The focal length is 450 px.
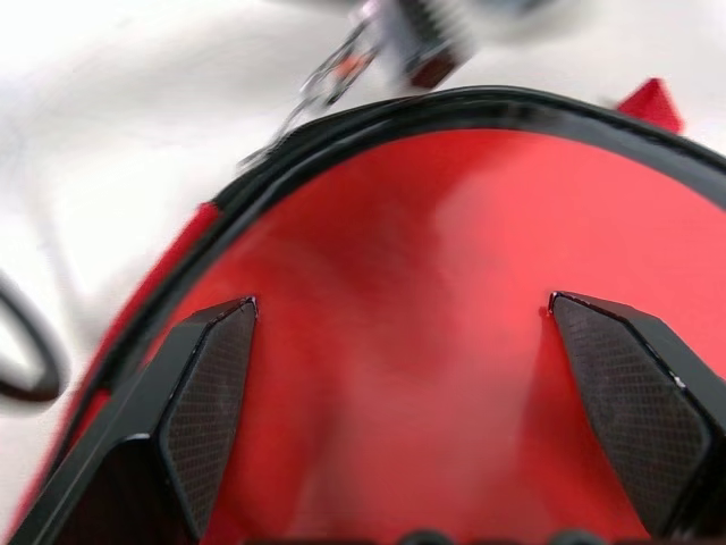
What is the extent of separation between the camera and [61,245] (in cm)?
13.0

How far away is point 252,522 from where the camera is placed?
83mm

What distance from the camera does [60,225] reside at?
5.28 inches

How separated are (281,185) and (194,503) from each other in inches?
2.96

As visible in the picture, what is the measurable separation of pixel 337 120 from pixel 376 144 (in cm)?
1.3

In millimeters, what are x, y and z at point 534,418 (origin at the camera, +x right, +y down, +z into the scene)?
(37, 31, 93)

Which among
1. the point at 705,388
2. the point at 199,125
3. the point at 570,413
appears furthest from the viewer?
the point at 199,125

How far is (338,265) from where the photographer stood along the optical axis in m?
0.109

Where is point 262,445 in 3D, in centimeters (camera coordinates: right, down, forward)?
(-1.9, 3.5, 9.0)

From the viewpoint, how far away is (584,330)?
91 mm

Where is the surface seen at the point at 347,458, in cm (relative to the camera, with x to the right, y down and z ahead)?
(-0.2, 3.8, 9.0)

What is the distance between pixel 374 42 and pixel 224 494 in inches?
4.74

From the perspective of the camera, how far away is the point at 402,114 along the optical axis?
0.126m

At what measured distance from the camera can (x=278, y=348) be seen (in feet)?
0.327

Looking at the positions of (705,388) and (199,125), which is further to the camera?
(199,125)

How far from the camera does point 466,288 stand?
107 millimetres

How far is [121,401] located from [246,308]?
0.119 ft

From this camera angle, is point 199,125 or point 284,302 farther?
point 199,125

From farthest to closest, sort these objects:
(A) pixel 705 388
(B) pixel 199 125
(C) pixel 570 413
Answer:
(B) pixel 199 125 → (C) pixel 570 413 → (A) pixel 705 388

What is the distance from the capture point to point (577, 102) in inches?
5.27

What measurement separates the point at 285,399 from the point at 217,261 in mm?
37
